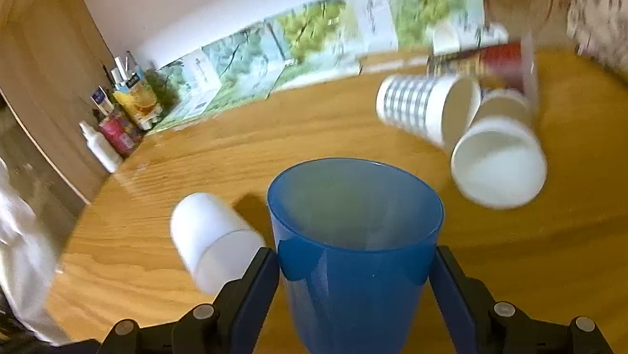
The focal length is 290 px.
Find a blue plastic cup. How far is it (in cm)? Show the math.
Position in the image: (356, 226)
Edge pixels: (276, 245), (423, 284)
Size in pixels = √((423 - 276)² + (284 - 245)²) = 152 px
Real size ≈ 5.4 cm
Distance from the camera = focal length × real size / size in pixels = 290 × 5.4 / 152 = 10.3 cm
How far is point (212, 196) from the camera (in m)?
0.252
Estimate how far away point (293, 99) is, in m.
0.416
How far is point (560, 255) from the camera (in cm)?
17.2
